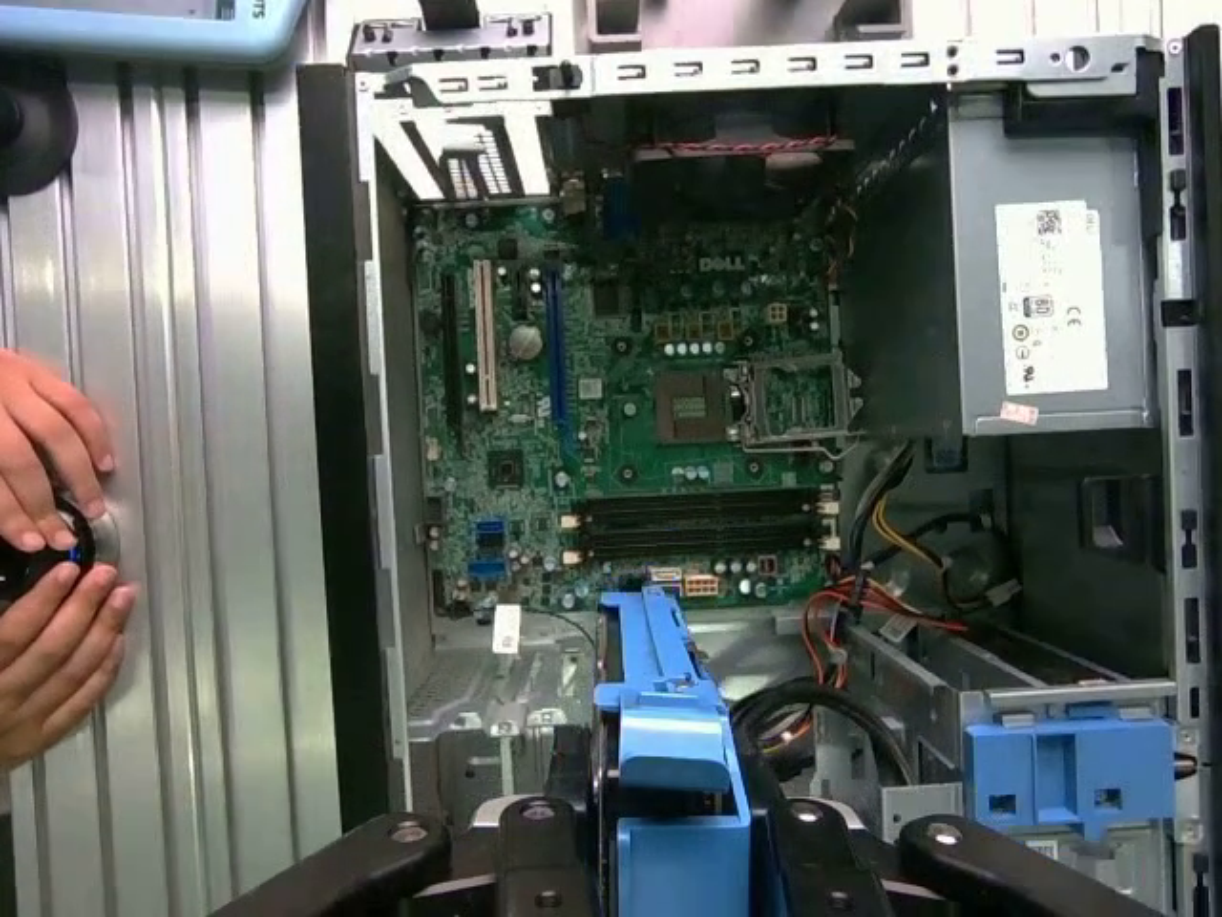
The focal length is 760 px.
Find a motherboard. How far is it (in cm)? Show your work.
Pixel: (638, 405)
Opposite edges: (425, 411), (850, 404)
Size in the image = sqrt((850 - 425)**2 + (411 - 404)**2) = 425 px
Physical size ~ 24.5 cm
Distance = focal length * physical size / size in the image = 760 * 24.5 / 425 = 43.8 cm
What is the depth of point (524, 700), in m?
0.345
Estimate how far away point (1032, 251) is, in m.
0.307
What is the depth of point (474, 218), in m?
0.442
